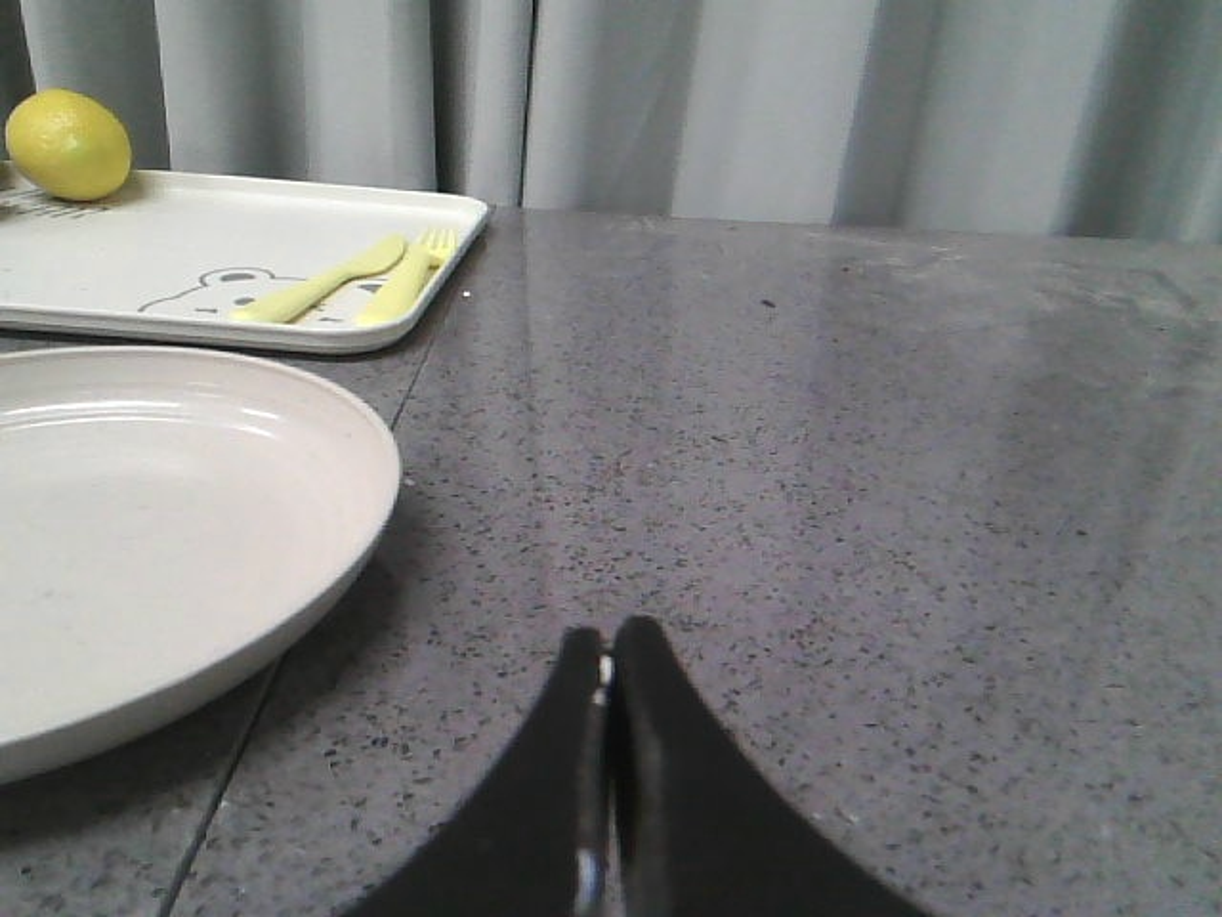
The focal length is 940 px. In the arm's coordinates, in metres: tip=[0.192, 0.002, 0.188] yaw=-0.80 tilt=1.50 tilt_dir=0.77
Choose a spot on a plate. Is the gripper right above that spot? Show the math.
Plate: pixel (155, 516)
Going straight down, the gripper lands: below the image
Offset right in the image ~ -0.140 m
Offset up in the image ~ 0.157 m
Image right, in the arm's axes = (cos(yaw), sin(yaw)) = (cos(-0.80), sin(-0.80)) = (0.697, -0.717)
Image up, in the arm's axes = (-sin(yaw), cos(yaw)) = (0.717, 0.697)
Move = offset right * image right + offset up * image up = -0.140 * (0.697, -0.717) + 0.157 * (0.717, 0.697) = (0.015, 0.210) m
Target = tip + move = (0.192, 0.002) + (0.015, 0.210) = (0.207, 0.212) m
Distance to move = sqrt(0.015**2 + 0.210**2) = 0.211 m
Lined up (within 0.02 m)? 0.211 >= 0.02, so no
